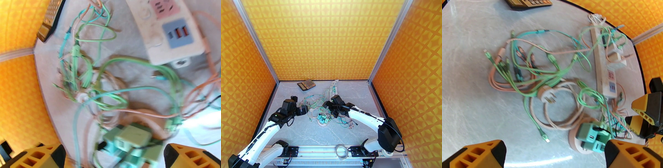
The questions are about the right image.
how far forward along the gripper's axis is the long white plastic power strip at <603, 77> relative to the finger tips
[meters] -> 0.259
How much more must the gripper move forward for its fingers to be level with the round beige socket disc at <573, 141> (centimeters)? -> 11.0
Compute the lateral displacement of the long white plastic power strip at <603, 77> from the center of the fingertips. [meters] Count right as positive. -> 0.155
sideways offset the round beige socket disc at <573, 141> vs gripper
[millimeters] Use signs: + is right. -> 46
